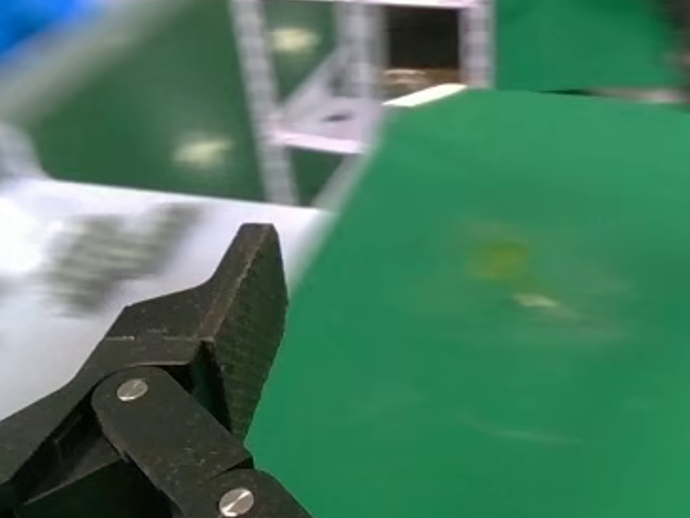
From the viewpoint of this photo, point (320, 273) is 66 centimetres away.
The distance between the lens and point (365, 55) is 75 centimetres.
The camera is separated from point (12, 205) by 93 centimetres.
